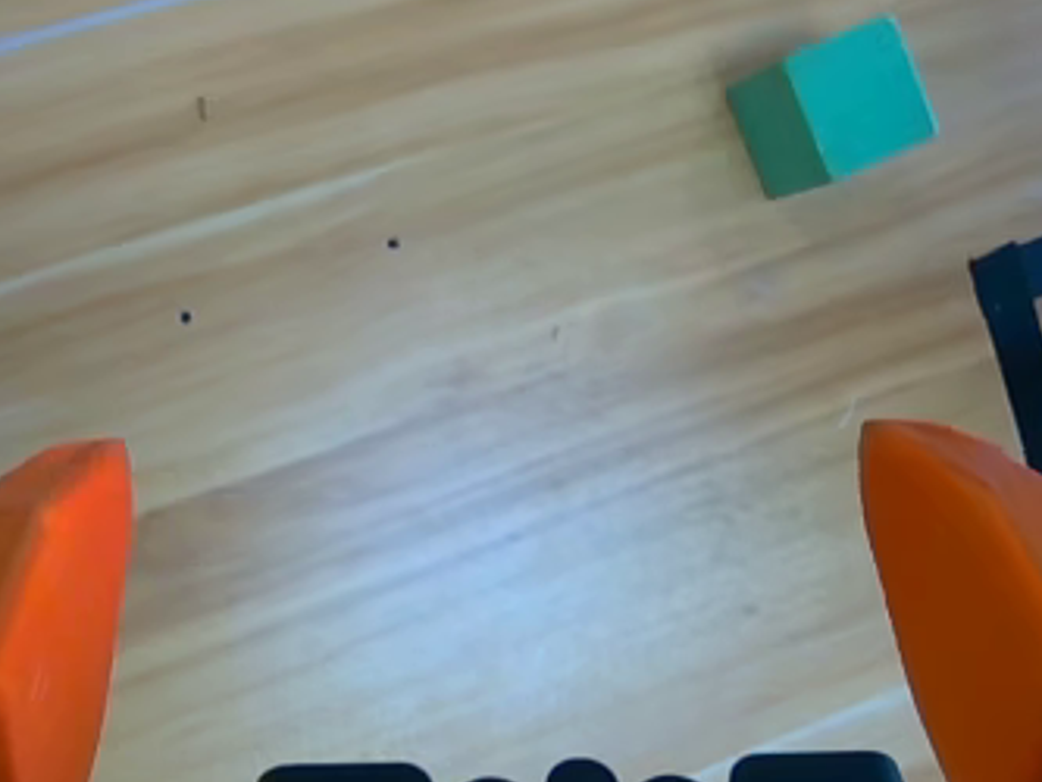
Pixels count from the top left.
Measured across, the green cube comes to 2.2 inches.
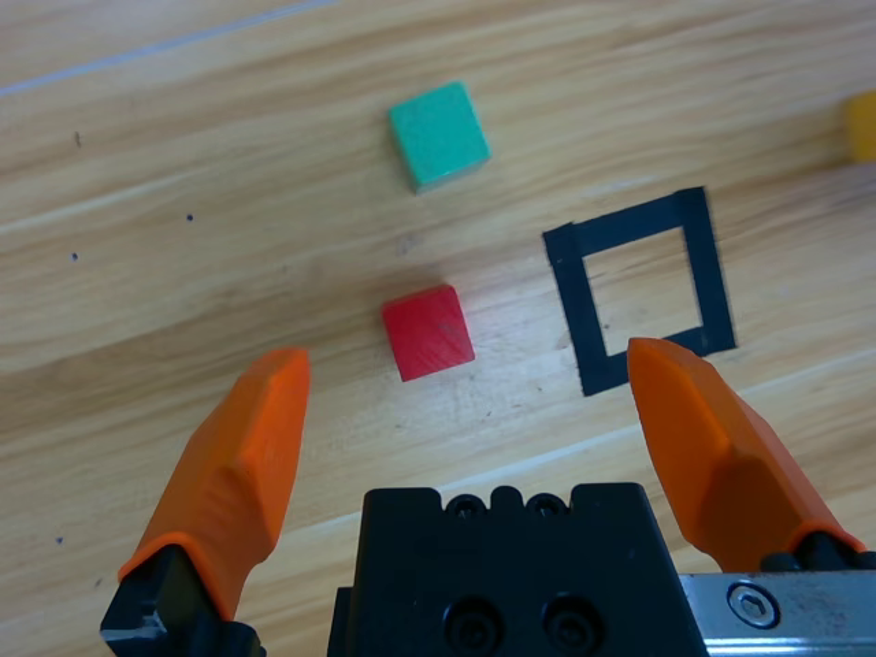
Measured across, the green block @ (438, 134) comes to 1.7 inches.
